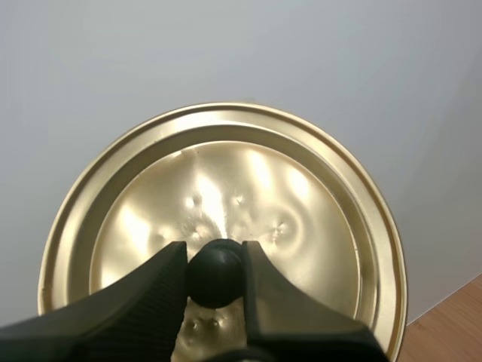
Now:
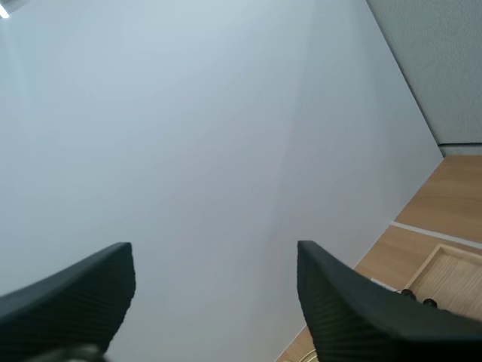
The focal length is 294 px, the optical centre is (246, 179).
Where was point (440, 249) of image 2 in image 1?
out of view
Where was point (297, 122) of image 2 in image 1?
[466, 86]
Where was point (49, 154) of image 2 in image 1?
[112, 93]
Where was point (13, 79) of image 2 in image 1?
out of view
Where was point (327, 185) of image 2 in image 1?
[471, 182]
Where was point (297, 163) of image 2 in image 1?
[446, 147]
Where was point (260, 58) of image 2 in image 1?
out of view
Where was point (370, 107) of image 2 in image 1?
out of view
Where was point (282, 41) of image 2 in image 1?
out of view
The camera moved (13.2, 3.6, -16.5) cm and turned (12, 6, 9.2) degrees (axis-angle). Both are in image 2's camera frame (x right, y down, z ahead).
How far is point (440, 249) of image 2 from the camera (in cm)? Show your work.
Same point in image 1: out of view, so can't triangulate
Estimated depth ≈ 59.2 cm
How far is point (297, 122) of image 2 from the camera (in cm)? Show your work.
Same point in image 1: (466, 86)
Lens distortion: small
Corrected for the turn = (466, 86) rotated by (-12, -6, -9.2) degrees = (401, 127)
Parallax in x = 401 - 297 = 104 px
Pixels from centre = 401 - 246 = 155 px
Depth = (focal length * move right - pixels from centre * move ahead) / parallax = (294 * 13.2 - 155 * (-16.5)) / 104 = (3880.8 - (-2557.5)) / 104 = 6438.3 / 104 = 61.9 cm
